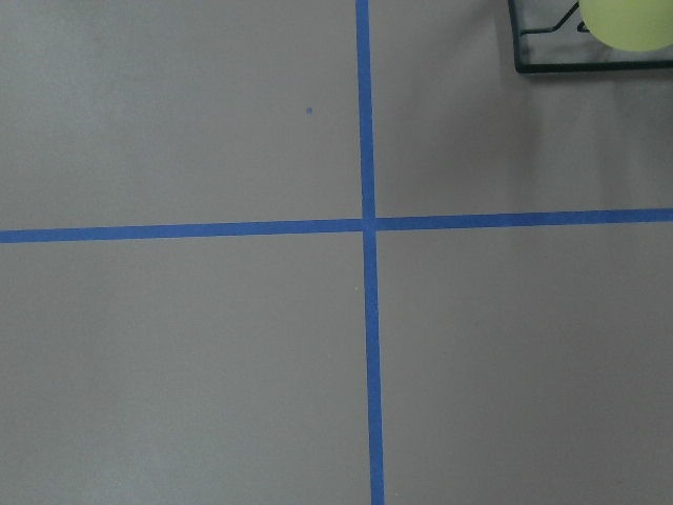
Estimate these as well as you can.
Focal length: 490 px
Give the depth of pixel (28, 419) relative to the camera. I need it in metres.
0.392 metres
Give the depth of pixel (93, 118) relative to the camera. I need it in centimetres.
39.7 centimetres
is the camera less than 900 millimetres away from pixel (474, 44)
Yes
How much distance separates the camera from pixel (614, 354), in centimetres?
36.4 centimetres
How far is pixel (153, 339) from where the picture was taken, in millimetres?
387 millimetres
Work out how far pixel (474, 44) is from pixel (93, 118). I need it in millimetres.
310 millimetres
